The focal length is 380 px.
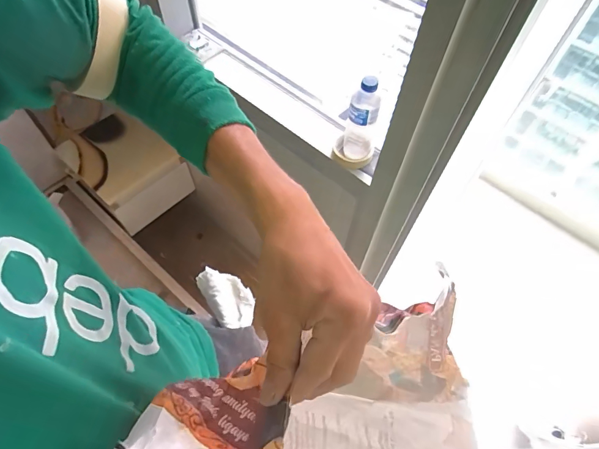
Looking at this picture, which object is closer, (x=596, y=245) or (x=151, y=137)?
(x=151, y=137)

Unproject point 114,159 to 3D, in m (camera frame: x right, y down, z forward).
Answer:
(-0.790, -0.278, 1.647)

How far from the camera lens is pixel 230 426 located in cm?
25.3

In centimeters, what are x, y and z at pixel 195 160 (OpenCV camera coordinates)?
(-8.8, -5.4, 32.4)

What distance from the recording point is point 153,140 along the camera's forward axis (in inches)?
64.79

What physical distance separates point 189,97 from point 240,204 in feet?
4.96

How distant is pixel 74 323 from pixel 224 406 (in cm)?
11.5

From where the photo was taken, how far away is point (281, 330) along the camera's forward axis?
0.24 m

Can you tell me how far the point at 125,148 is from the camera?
1.65 metres

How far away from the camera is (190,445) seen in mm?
236

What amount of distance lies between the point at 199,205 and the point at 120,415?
1644mm

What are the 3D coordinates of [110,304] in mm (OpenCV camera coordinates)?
(-147, 63, 299)

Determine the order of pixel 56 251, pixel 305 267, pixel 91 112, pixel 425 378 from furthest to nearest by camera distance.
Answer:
1. pixel 91 112
2. pixel 425 378
3. pixel 56 251
4. pixel 305 267

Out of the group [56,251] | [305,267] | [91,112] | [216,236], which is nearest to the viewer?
[305,267]

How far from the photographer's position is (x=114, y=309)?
0.30 metres

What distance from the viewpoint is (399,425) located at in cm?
33.3

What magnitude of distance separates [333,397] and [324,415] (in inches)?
0.72

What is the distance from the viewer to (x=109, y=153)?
1.64m

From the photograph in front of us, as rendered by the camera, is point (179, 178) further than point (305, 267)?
Yes

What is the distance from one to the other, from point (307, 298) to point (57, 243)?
180 mm

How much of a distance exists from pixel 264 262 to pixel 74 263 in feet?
0.47

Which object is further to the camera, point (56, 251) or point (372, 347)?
point (372, 347)

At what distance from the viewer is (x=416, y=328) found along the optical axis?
0.35m
